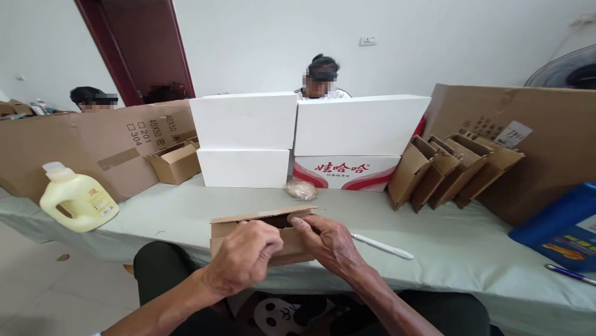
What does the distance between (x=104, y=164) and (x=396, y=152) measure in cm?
98.3

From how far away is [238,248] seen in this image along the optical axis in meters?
0.209

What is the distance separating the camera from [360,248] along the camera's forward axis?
0.551 meters

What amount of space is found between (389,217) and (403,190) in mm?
125

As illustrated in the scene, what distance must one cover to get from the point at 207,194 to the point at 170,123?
0.472 metres

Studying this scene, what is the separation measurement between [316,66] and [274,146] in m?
0.923

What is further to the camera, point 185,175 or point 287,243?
point 185,175

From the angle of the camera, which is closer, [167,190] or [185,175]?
[167,190]

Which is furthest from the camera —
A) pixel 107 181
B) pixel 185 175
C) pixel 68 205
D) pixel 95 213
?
pixel 185 175

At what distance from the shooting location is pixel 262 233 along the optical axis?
0.223 m

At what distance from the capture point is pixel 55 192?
34.7cm

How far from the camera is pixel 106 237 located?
0.474 meters

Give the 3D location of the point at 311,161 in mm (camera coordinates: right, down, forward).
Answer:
(39, -31, 742)

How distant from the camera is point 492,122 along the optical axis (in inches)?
31.92

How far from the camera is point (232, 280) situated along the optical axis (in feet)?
0.646

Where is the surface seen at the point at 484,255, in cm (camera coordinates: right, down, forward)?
(44.2, 29.2, 60.0)

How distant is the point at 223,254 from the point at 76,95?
1.498 metres

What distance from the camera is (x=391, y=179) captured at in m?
0.780

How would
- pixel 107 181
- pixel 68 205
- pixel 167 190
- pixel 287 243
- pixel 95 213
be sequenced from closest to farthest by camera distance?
pixel 287 243
pixel 68 205
pixel 95 213
pixel 107 181
pixel 167 190

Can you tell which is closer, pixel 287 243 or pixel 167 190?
pixel 287 243

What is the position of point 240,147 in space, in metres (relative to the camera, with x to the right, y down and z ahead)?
(-0.212, -0.098, 0.668)

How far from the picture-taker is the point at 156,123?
68.6 centimetres

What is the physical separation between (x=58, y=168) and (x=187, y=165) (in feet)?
1.426
